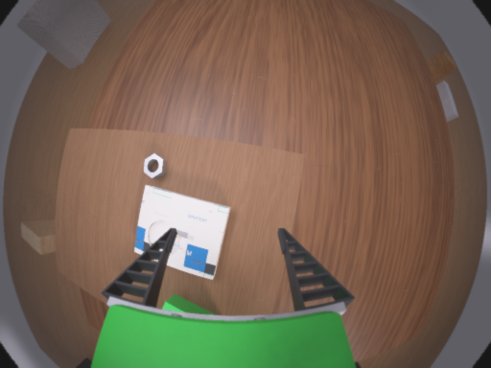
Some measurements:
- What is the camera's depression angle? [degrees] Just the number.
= 85
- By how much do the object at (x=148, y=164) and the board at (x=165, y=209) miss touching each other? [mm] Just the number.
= 9
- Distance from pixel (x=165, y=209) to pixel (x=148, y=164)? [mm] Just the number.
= 60
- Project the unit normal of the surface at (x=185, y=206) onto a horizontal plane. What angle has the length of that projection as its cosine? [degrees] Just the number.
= 90
